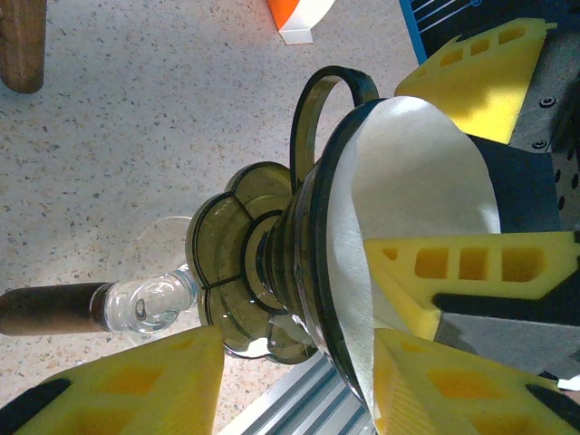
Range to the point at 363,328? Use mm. 84 millimeters
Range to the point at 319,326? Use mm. 88 millimeters
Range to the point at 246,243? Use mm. 157 millimeters
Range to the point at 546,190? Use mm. 565 millimeters
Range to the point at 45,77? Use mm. 217 millimeters
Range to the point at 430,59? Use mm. 169 millimeters
